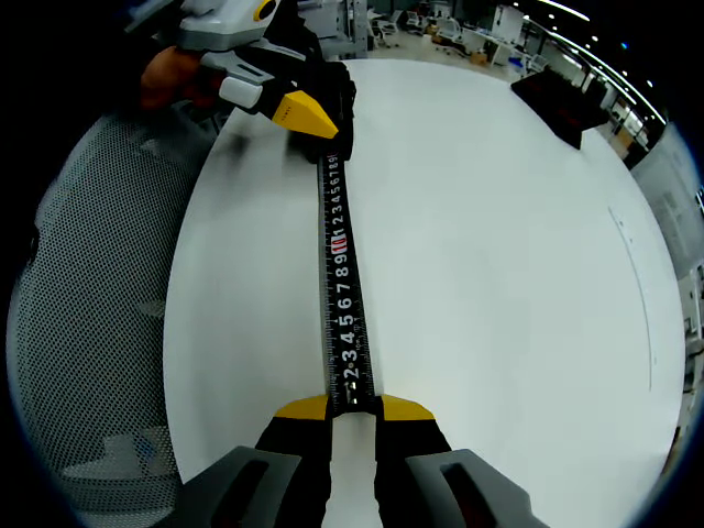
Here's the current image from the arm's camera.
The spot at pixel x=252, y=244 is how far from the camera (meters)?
0.164 meters
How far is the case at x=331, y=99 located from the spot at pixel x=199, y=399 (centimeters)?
26.0 centimeters
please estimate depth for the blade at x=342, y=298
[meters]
0.125 meters
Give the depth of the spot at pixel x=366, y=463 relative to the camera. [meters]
0.111 meters
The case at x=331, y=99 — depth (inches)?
6.1 inches
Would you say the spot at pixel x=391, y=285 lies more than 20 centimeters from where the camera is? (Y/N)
N
